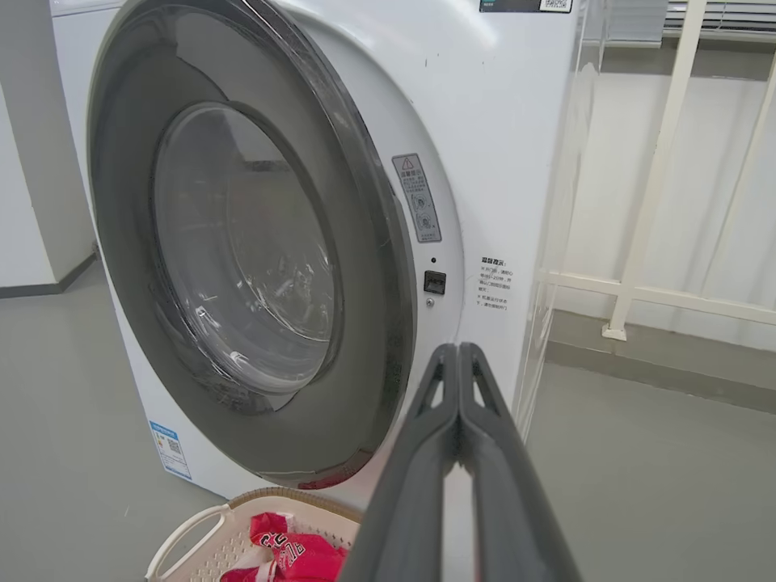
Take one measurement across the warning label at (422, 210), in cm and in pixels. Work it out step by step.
Actual size ≈ 8.3 cm
Opposite edges: (404, 154), (432, 241)
Size in pixels = √((432 − 404)² + (241 − 154)²) = 91 px
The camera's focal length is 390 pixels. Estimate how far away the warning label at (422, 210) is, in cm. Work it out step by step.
Depth = focal length × actual size / size in pixels = 390 × 8.3 / 91 = 35.6 cm
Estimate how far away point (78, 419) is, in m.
0.828
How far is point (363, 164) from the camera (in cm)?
28.6
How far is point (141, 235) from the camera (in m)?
0.480
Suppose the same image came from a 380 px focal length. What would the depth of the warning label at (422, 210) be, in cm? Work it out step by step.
Depth = focal length × actual size / size in pixels = 380 × 8.3 / 91 = 34.7 cm
